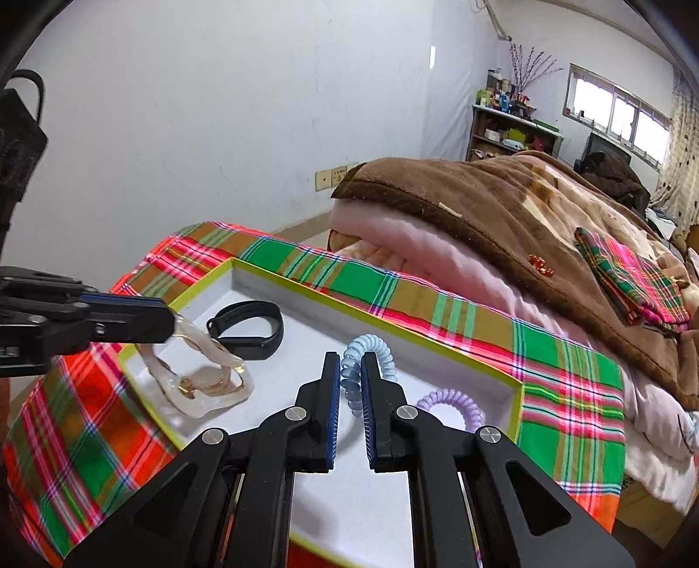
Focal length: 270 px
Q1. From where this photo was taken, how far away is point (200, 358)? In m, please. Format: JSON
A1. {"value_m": 0.199}

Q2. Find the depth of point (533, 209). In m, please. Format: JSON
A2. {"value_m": 0.456}

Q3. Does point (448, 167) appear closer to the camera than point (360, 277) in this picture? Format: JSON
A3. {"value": false}

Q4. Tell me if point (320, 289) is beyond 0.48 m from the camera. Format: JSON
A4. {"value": false}

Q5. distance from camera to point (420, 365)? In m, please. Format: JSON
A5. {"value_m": 0.191}

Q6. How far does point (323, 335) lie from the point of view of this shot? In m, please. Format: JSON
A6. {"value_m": 0.221}

